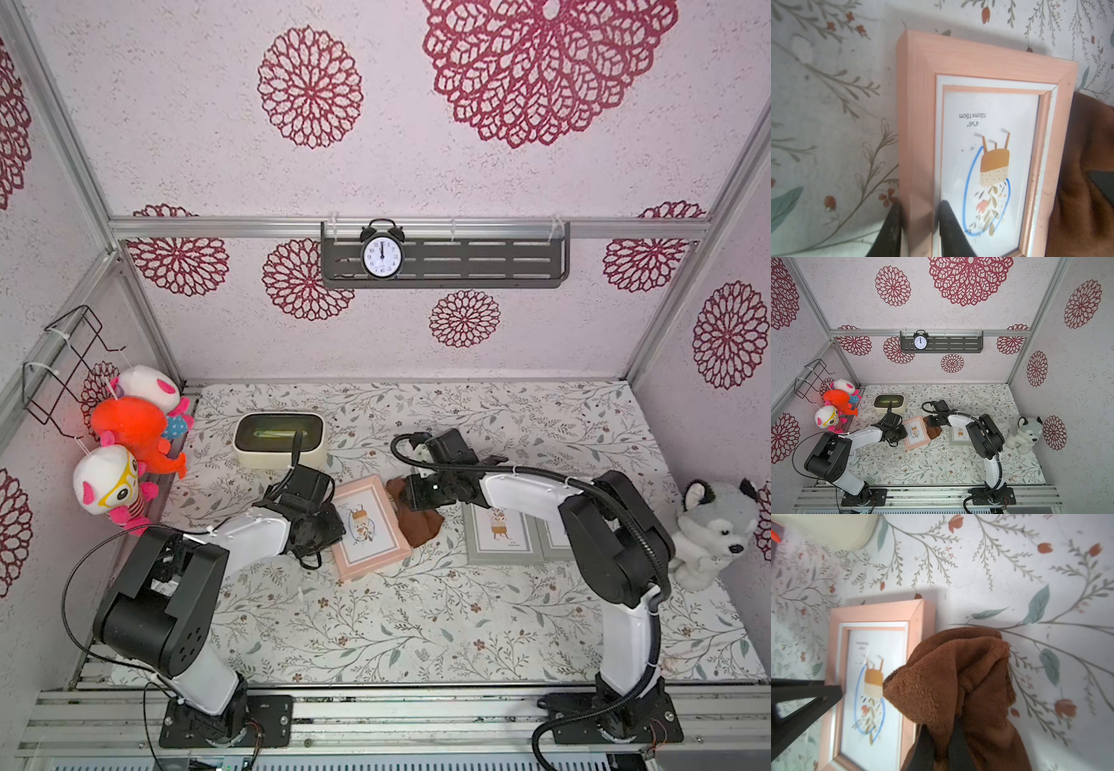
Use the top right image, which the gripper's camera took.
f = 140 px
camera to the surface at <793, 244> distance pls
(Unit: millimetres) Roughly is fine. 65 mm
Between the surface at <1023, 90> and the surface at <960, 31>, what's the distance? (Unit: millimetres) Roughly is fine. 60 mm
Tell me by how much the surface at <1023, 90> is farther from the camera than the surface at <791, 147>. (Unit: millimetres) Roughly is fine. 53 mm
